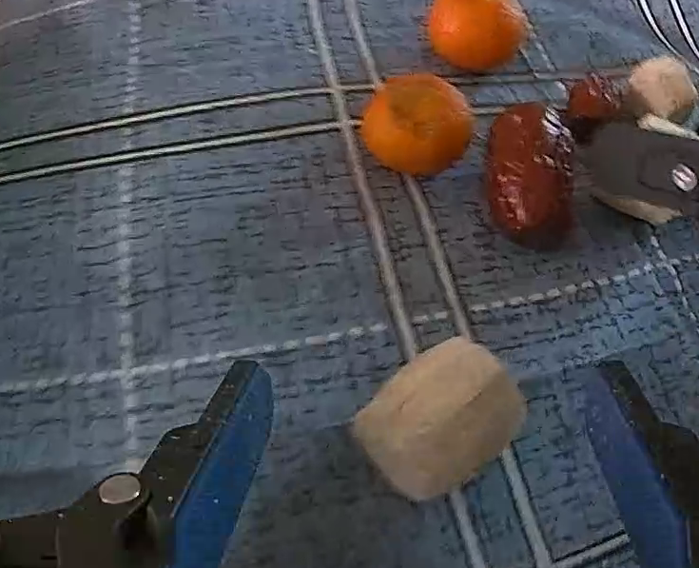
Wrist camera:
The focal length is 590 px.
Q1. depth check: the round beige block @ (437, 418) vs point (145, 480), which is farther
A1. the round beige block @ (437, 418)

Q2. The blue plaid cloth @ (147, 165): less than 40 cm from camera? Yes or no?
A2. yes

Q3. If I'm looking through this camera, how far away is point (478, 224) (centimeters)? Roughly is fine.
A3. 17 cm

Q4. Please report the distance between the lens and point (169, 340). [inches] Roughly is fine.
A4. 6 in

